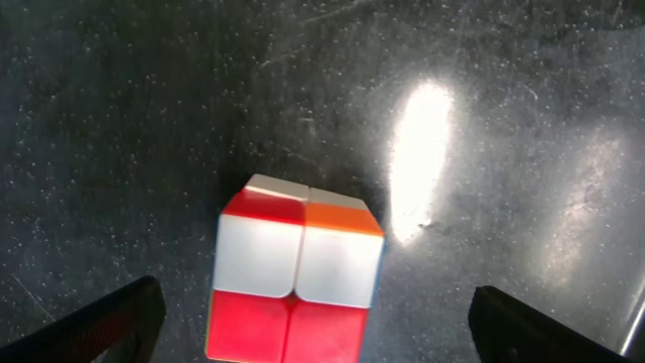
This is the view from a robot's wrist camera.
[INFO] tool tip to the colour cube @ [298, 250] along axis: 12 millimeters
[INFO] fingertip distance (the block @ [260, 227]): 27 millimeters
